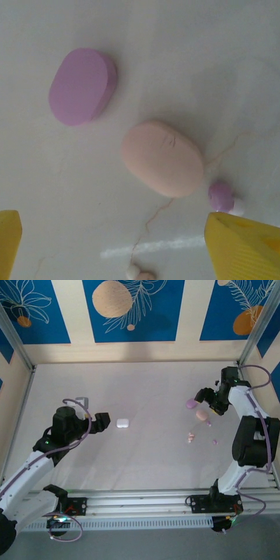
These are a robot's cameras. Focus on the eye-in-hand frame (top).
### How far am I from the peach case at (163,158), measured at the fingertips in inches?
2.7 inches

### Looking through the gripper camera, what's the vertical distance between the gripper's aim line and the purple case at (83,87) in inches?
up 1.3 inches

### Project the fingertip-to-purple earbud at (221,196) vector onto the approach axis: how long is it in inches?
2.2 inches

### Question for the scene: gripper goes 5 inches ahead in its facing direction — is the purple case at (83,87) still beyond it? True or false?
false

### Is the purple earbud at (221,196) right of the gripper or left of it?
right

